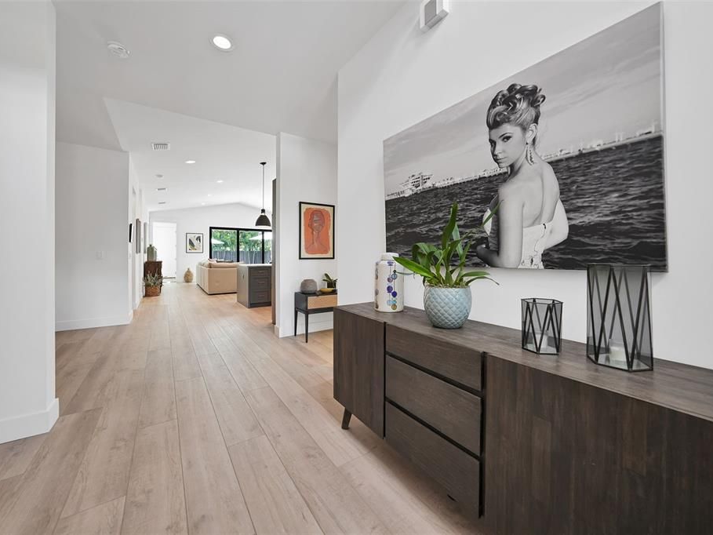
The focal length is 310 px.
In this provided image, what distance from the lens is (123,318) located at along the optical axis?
466 cm

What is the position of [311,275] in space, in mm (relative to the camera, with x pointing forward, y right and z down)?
(4262, -626, 116)

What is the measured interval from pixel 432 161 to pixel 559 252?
0.82 meters

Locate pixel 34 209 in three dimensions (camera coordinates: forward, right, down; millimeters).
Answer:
(1817, -1878, -336)

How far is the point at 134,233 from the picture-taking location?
225 inches

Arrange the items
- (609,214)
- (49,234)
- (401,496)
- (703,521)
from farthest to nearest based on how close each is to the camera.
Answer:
1. (49,234)
2. (401,496)
3. (609,214)
4. (703,521)

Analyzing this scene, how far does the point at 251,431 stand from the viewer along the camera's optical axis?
1867mm

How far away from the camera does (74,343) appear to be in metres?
3.67

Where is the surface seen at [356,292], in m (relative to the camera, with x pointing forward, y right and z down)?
(2.36, 0.00, 0.20)

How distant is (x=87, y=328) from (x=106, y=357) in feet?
5.51

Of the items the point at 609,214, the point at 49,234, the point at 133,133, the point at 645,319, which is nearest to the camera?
the point at 645,319

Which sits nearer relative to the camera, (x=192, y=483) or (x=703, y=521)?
(x=703, y=521)

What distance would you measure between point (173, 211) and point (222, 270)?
190 inches

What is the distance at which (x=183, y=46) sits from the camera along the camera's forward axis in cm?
235

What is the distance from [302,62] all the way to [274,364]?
270 cm

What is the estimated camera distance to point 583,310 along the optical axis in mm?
1132

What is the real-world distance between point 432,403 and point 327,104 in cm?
308

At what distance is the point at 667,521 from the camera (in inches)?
26.4

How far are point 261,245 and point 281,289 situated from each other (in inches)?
352

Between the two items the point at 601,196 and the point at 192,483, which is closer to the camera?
the point at 601,196

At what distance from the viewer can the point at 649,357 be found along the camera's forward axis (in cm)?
85

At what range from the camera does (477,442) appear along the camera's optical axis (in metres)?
1.06

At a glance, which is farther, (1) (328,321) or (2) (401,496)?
(1) (328,321)
